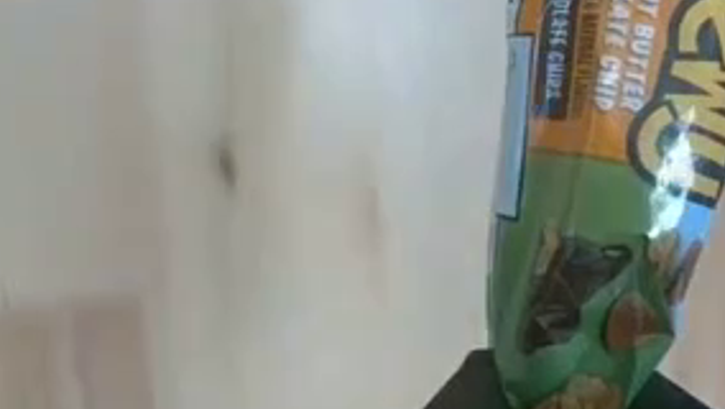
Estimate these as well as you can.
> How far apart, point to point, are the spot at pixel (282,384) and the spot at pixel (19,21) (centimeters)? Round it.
9 centimeters
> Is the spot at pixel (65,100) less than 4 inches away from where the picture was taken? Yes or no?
no
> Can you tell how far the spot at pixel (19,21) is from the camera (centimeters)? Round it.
16 centimeters
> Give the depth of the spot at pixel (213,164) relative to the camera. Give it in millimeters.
173 millimeters
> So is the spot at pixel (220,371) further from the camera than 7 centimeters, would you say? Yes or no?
yes
